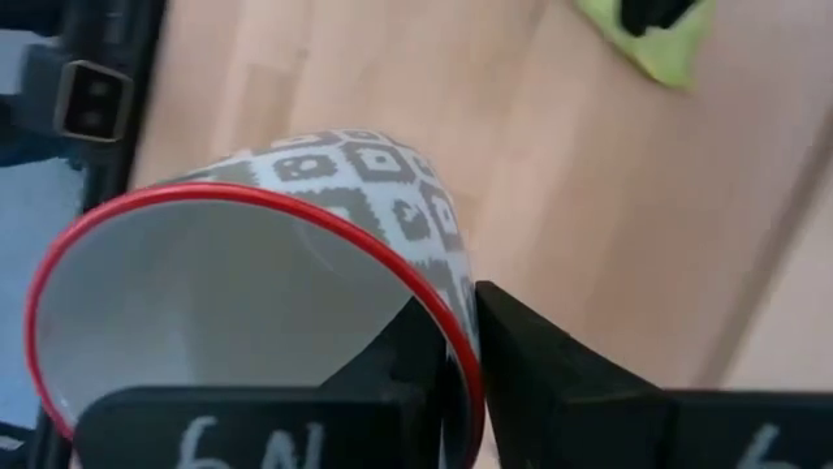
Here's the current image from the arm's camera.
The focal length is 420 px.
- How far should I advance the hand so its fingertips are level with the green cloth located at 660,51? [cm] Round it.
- I'd say 20 cm.
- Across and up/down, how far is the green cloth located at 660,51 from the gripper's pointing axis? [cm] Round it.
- Move 15 cm right and 7 cm up.
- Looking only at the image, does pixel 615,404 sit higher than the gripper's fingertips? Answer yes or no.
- No.
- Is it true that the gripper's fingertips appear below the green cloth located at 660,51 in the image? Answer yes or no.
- Yes.
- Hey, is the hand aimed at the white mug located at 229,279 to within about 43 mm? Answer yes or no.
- No
